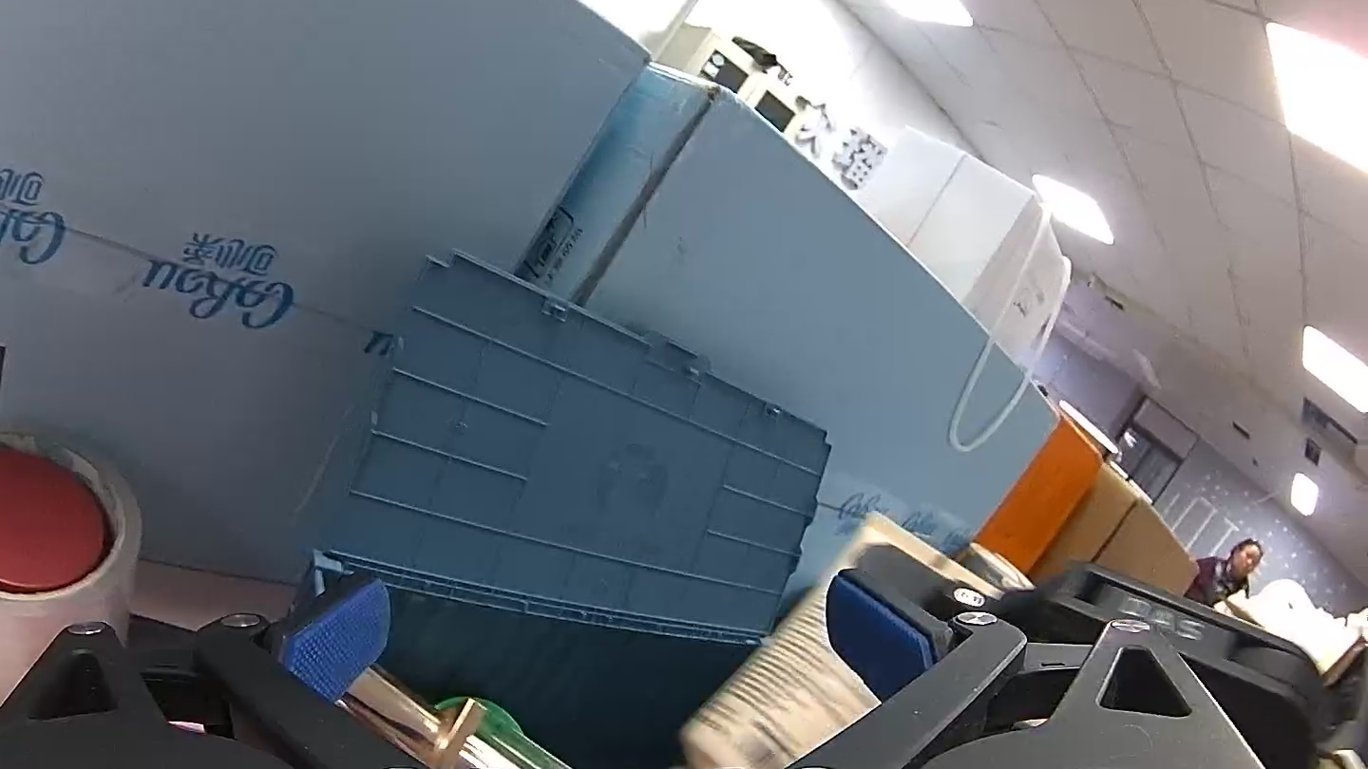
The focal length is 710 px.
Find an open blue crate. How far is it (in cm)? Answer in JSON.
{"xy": [588, 455], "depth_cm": 24.2}
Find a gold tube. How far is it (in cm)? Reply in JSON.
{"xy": [418, 710], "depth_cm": 19.8}
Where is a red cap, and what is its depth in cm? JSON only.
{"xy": [19, 540], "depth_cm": 15.9}
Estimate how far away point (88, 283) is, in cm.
18.4
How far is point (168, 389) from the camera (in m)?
0.219
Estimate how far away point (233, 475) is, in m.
0.250
